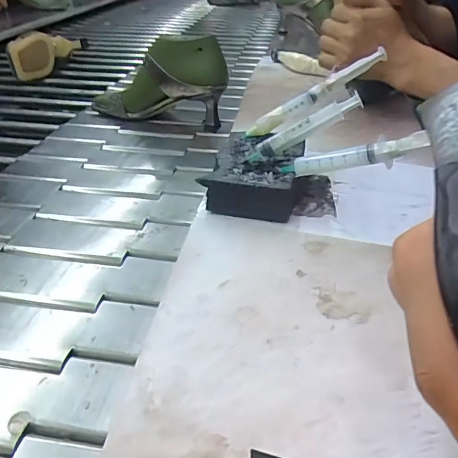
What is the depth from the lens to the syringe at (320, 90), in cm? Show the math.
Edges: (247, 135), (384, 49)
Actual span across the line of sight ≈ 17.0 cm
Span in the image = √((384 − 247)² + (135 − 49)²) = 162 px
Focal length ≈ 450 px
Distance = focal length × actual span / span in the image = 450 × 17.0 / 162 = 47.2 cm
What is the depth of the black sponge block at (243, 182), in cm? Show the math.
Edges: (195, 180), (297, 180)
Actual span across the line of sight ≈ 9.8 cm
Span in the image = 297 − 195 = 102 px
Distance = focal length × actual span / span in the image = 450 × 9.8 / 102 = 43.2 cm
